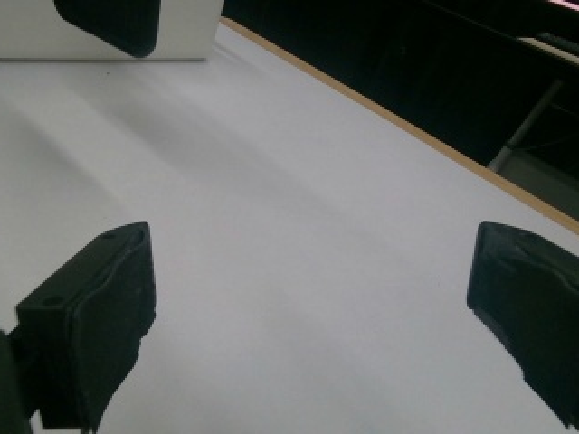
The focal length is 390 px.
**Question:** If you measured straight from the bin at (29, 40) to the case at (116, 24) with a ruler, what would you get, in m? Format: JSON
**Answer:** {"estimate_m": 0.162}

**Question:** What's nearer the camera in this picture, the case at (116, 24) or the bin at (29, 40)? Format: JSON
**Answer:** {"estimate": "case"}

**Question:** Give the depth of point (315, 122) relative to the camera. Use m. Format: JSON
**Answer:** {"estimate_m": 0.402}

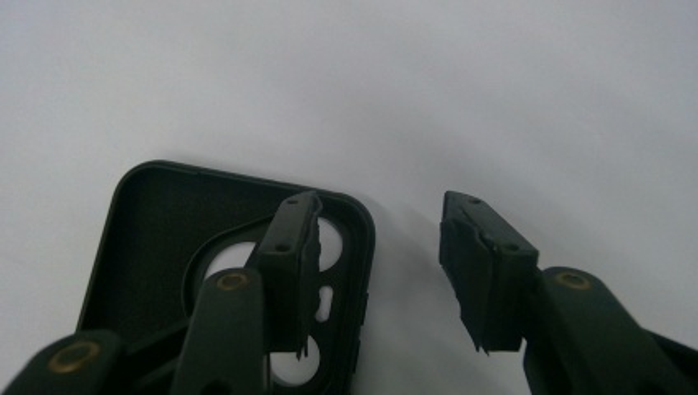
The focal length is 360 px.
**Question:** If you measured straight from the case at (152, 239) to point (483, 18) with a ruler, what would you get, in m? Format: JSON
**Answer:** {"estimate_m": 0.137}

**Question:** What's nearer the camera in this picture, point (478, 53) or point (453, 221)? Format: JSON
**Answer:** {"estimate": "point (453, 221)"}

**Question:** Give the depth of point (137, 334) relative to the camera. Use m. Format: JSON
**Answer:** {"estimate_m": 0.100}

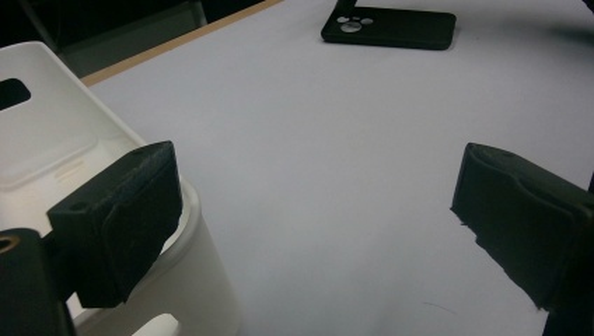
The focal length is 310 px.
**Question:** If you measured straight from point (499, 28) to point (121, 212) with a ruler, what would you get, in m? Format: JSON
**Answer:** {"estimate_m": 0.494}

**Question:** What's nearer the camera in this picture, the phone case at (391, 27) or the long white bin at (63, 140)? Format: JSON
**Answer:** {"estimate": "long white bin"}

**Question:** Give the depth of point (593, 233) relative to the camera. Use m. Format: JSON
**Answer:** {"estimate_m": 0.055}

